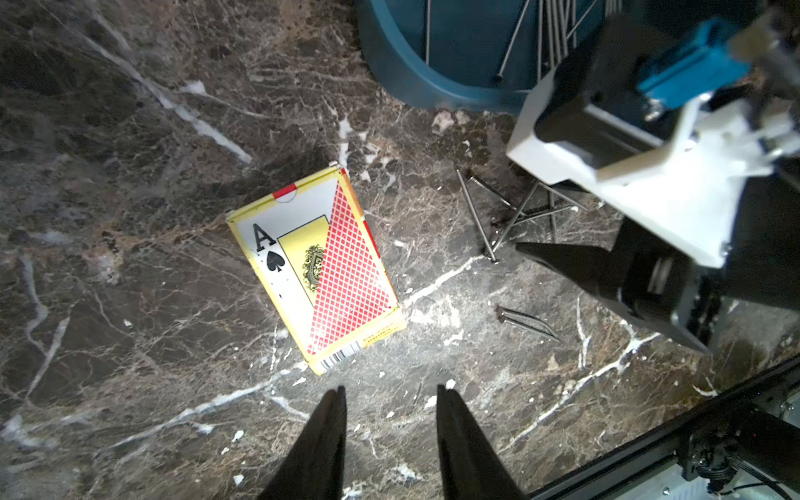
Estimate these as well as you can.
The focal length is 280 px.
Which horizontal and vertical shift centers the end effector on the playing-card box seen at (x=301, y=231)?
A) 5.1cm right, then 2.3cm up B) 5.1cm right, then 2.3cm down C) 5.1cm left, then 2.3cm down D) 5.1cm left, then 2.3cm up
D)
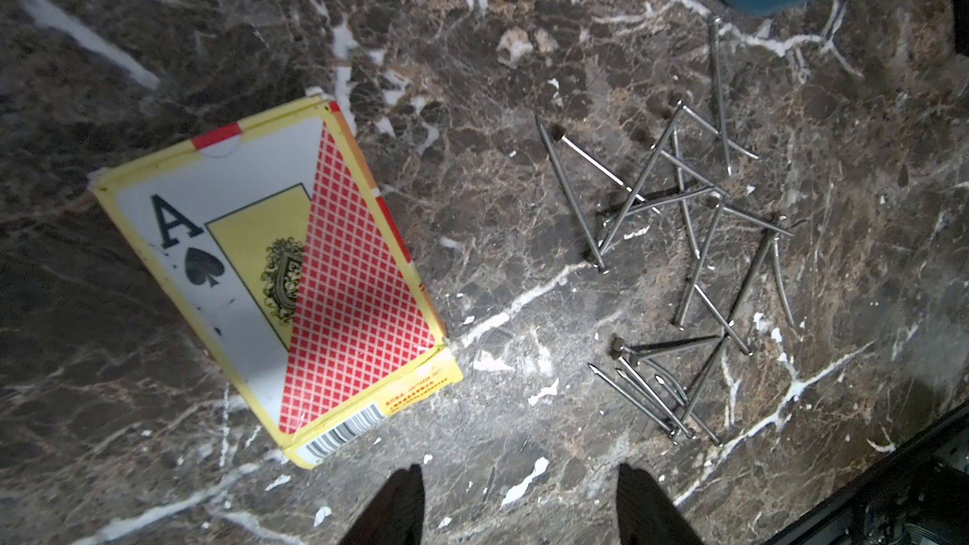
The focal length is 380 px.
Which horizontal and vertical shift centers the end effector on the playing-card box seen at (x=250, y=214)?
A) 8.3cm right, then 5.1cm up B) 8.3cm left, then 5.1cm up C) 8.3cm left, then 5.1cm down D) 8.3cm right, then 5.1cm down
B)
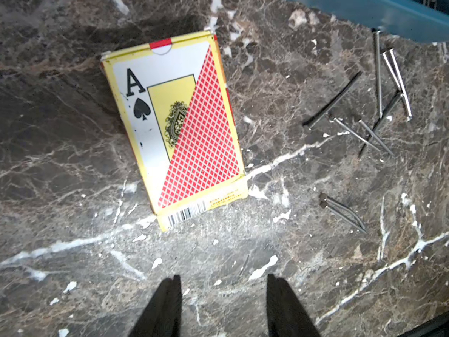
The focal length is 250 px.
Which horizontal and vertical shift centers the end effector on the playing-card box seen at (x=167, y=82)?
A) 3.3cm right, then 5.2cm down B) 3.3cm left, then 5.2cm up C) 3.3cm left, then 5.2cm down D) 3.3cm right, then 5.2cm up
B)
